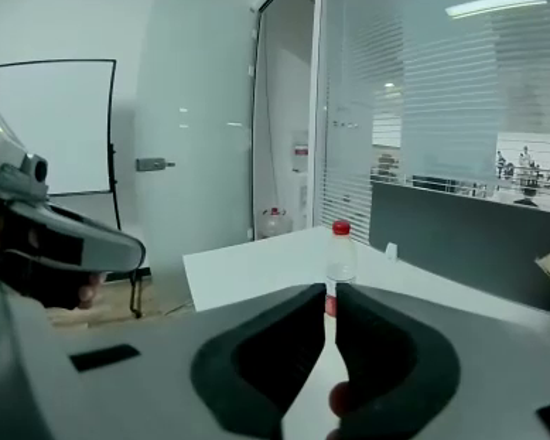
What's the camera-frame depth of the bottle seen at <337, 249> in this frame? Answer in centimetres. 37.2
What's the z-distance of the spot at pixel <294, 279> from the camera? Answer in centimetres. 60.1
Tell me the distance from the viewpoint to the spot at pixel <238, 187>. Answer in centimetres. 181.0
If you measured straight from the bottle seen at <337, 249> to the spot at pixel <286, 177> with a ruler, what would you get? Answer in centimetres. 192.7
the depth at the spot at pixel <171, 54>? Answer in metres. 1.233
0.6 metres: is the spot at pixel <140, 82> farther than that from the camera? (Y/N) Y
